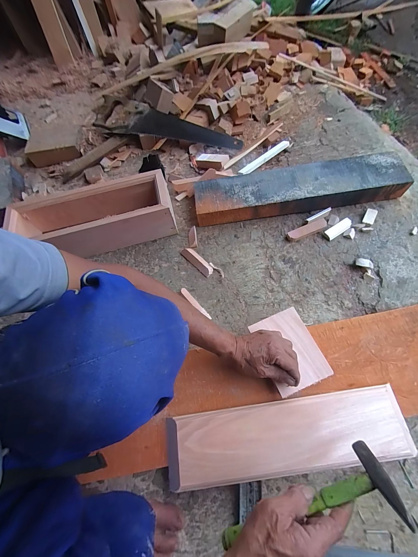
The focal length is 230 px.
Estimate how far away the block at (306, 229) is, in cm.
62.9
